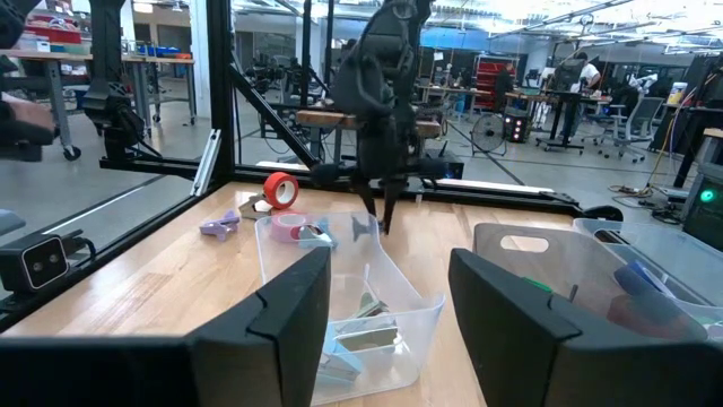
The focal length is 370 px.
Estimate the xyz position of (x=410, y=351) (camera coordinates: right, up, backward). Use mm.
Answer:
(40, -116, -290)

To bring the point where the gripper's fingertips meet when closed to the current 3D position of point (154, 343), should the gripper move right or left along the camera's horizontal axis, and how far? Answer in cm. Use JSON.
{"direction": "left", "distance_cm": 3.0}

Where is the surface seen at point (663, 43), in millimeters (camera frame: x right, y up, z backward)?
(3657, 1929, -4371)

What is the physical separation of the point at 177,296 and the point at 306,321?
14.80 inches

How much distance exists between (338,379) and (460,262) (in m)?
0.228

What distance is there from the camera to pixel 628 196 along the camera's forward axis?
3446mm

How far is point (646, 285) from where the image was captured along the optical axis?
334 millimetres

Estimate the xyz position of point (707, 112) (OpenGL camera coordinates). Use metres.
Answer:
(3.120, 0.820, -3.261)

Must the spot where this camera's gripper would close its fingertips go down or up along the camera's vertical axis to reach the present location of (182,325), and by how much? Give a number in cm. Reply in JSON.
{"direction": "down", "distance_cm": 9.9}

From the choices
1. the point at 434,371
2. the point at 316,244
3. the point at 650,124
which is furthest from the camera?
the point at 650,124

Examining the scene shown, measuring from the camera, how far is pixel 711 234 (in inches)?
111.96

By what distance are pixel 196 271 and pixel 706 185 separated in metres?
3.820

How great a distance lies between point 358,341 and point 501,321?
0.215m

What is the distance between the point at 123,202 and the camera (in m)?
2.559

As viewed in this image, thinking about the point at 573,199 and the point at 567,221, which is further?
the point at 573,199

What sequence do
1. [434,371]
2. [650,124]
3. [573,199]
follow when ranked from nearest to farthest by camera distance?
1. [434,371]
2. [573,199]
3. [650,124]

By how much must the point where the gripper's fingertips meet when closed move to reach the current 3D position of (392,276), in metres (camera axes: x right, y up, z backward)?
(0.024, -0.057, -0.273)

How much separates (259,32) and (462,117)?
258.3 cm

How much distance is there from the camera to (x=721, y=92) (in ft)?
10.426

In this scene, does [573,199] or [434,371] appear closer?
[434,371]

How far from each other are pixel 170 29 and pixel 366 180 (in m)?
4.774

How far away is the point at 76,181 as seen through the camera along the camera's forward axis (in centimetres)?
293.6

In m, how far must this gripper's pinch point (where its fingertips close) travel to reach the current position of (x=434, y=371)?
0.256

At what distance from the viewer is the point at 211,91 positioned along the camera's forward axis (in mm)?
732

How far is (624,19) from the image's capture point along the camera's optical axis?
14.361ft

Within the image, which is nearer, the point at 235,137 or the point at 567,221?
the point at 567,221

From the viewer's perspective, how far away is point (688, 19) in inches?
165.96
